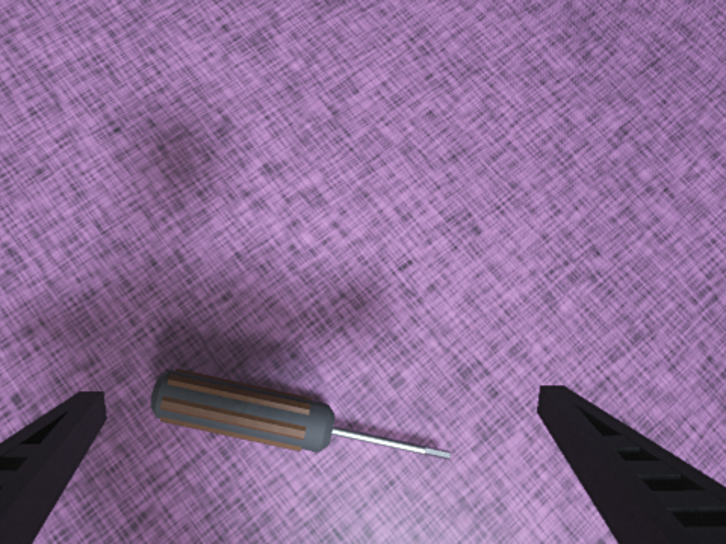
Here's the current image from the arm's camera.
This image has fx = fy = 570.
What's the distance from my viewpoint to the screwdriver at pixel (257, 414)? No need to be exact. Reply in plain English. The depth is 208 mm.
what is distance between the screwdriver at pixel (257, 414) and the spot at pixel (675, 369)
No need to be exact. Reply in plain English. roughly 180 mm
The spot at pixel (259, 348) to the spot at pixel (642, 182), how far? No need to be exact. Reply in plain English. I get 195 mm.
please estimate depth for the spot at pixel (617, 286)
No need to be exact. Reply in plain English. The camera is 263 mm from the spot at pixel (617, 286).
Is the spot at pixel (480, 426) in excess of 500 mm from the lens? No
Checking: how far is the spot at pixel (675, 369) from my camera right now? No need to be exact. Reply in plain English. Close to 255 mm.
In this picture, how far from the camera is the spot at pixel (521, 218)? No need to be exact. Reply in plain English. Approximately 266 mm.
